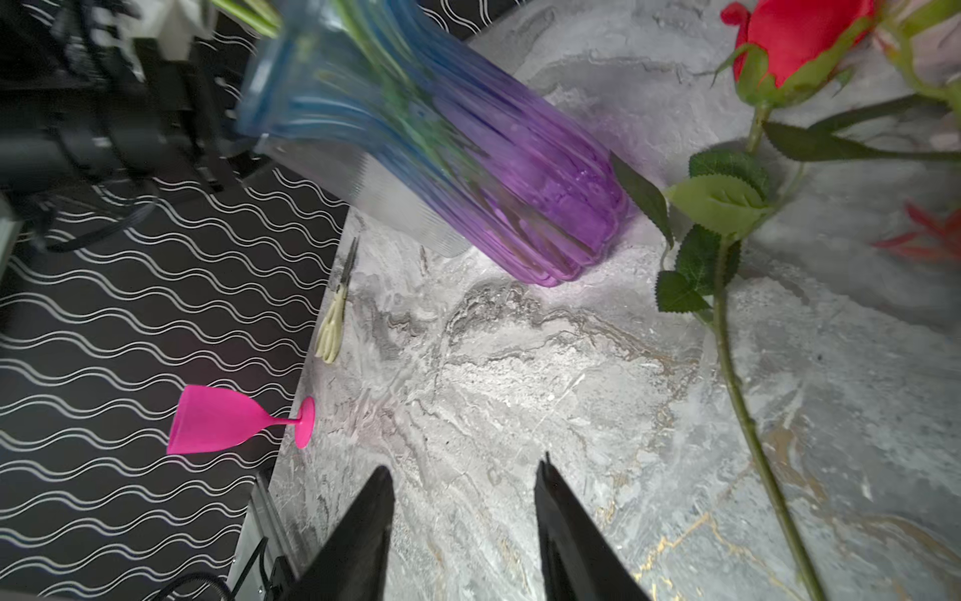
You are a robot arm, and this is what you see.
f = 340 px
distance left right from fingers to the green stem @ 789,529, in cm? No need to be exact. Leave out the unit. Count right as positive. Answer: 15
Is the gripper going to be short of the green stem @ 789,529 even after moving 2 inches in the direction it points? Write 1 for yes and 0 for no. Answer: 0
